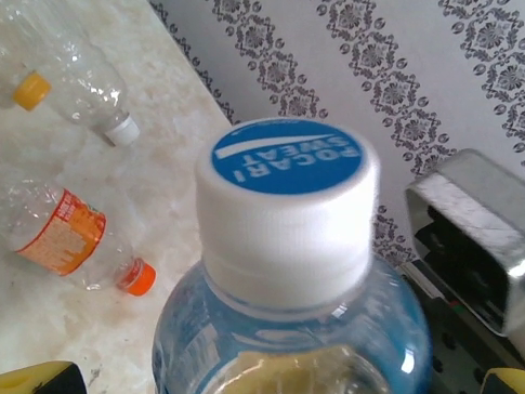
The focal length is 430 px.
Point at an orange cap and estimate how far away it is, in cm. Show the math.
Pixel: (34, 87)
Endpoints: (19, 106), (42, 78)
Span in pixels = √((42 − 19)² + (106 − 78)²) = 36 px
Actual span ≈ 2.9 cm
Distance from the camera = focal length × actual span ÷ span in pixels = 430 × 2.9 ÷ 36 = 34.6 cm
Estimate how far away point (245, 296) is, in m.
0.09
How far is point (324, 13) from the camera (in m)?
0.58
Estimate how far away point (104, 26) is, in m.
0.50
